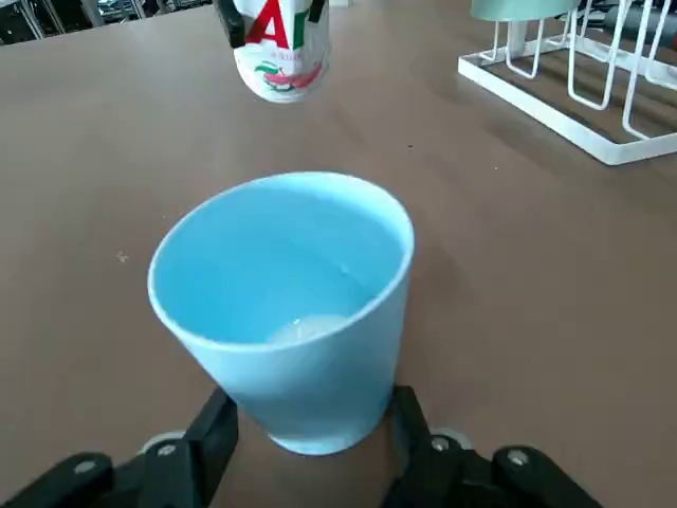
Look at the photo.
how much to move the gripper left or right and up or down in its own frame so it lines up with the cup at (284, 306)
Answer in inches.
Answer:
left 0.6, then up 1.2
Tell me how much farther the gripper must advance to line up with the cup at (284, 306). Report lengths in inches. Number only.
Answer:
0.8
